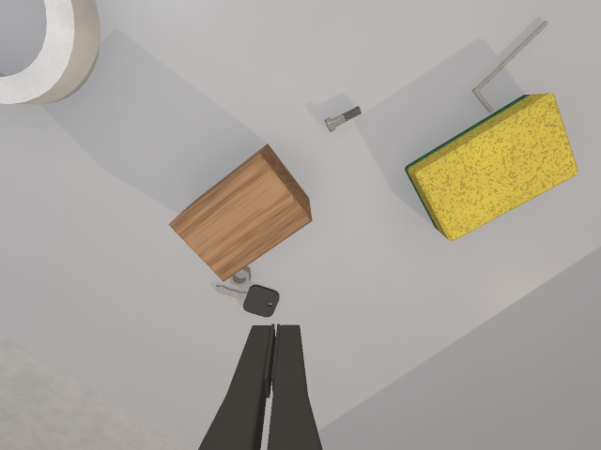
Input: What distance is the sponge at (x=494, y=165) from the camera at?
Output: 20 cm
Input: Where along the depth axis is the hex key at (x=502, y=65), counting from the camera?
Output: 20 cm
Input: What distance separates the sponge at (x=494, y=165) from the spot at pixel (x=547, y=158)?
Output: 3 cm
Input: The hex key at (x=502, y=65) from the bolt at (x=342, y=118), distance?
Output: 11 cm
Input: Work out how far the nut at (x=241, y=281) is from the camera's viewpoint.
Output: 25 cm
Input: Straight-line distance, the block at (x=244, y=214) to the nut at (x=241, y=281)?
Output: 9 cm
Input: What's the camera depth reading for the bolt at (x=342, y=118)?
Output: 20 cm
